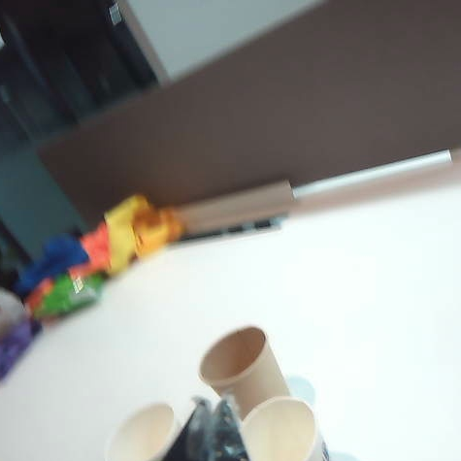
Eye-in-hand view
Q: Exercise: find the lateral displacement from the fingertips to the white cup near (145, 437).
A: left: 9.7 centimeters
Q: fingertips to the tan cup near (242, 378), forward component along the approach axis only?
A: roughly 20.5 centimeters
Q: What is the forward (approach-axis) distance from the jaw tips to the white cup near (145, 437)?
A: roughly 18.3 centimeters
